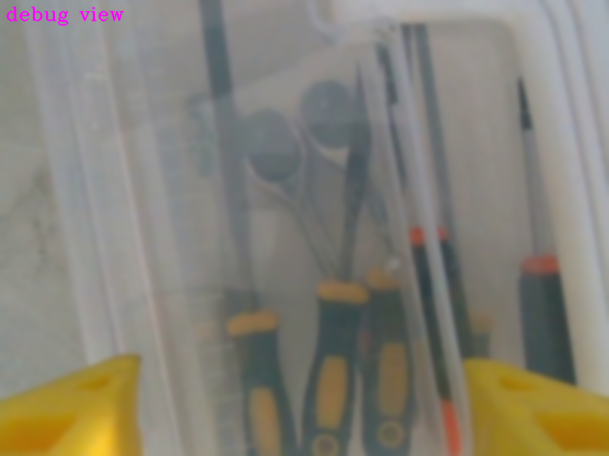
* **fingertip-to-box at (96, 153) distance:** 161mm.
